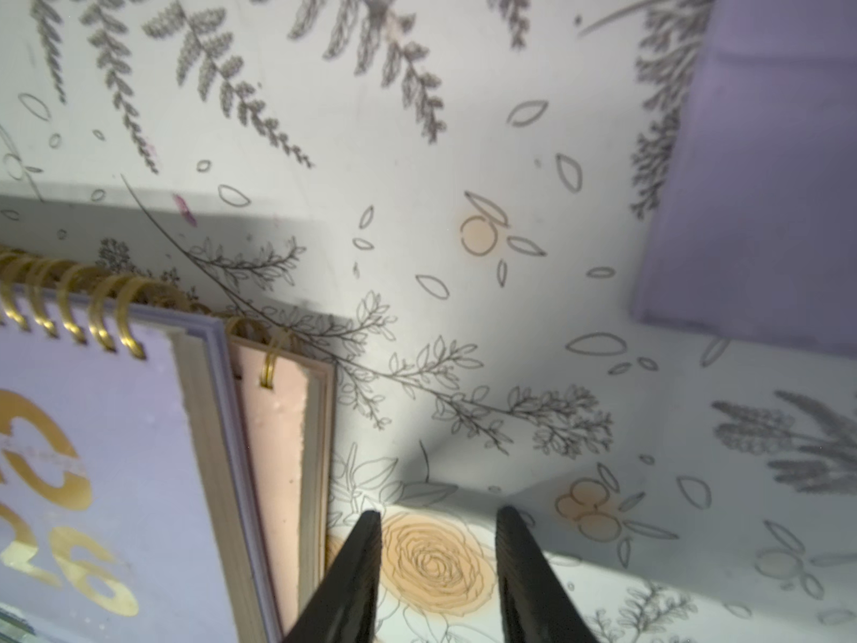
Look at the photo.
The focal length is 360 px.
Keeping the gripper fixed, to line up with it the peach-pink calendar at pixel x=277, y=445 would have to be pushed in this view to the right.
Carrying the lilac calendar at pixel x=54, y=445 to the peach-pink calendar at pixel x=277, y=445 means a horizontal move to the right in the frame.
